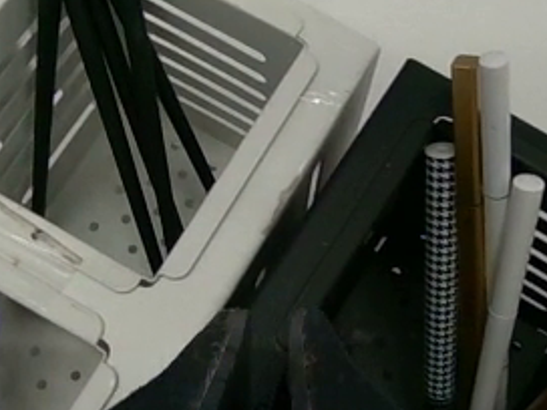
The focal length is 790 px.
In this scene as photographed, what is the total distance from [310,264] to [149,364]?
0.044 meters

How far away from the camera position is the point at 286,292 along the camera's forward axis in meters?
0.183

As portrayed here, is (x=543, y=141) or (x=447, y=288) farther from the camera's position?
(x=447, y=288)

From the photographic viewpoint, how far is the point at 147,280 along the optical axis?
184 millimetres

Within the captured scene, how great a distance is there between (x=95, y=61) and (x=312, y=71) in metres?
0.065

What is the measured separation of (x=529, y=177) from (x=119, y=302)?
0.104m

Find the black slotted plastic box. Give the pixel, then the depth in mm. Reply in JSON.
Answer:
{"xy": [369, 224], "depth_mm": 188}

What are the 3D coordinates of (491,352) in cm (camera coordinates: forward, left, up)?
(22.2, -6.3, -4.3)

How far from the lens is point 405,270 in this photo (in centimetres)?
29.4

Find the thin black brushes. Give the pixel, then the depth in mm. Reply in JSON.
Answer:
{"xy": [77, 3], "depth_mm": 216}

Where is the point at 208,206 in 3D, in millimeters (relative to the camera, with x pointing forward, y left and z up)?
(189, 15, 0)

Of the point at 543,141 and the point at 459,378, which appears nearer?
the point at 543,141

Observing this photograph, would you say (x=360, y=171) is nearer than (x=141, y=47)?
Yes

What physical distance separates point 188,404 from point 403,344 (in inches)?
7.95

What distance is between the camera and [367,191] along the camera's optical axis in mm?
191

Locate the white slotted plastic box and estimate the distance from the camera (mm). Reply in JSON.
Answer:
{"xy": [248, 63], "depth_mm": 224}

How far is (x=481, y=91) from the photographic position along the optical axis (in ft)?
0.587

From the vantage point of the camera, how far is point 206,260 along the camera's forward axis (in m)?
0.186

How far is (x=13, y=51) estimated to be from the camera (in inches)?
8.78

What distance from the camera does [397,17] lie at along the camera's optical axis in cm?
35.7
